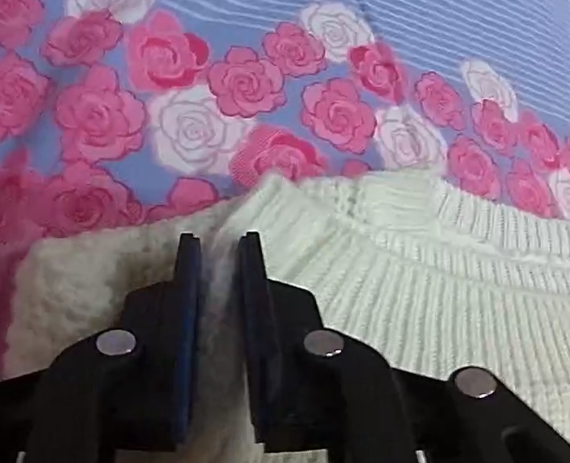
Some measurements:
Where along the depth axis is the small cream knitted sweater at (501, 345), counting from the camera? 0.158 m.
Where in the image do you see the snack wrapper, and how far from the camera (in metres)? I don't see any snack wrapper in this image.
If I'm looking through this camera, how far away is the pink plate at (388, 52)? I can't tell, because I don't see any pink plate.
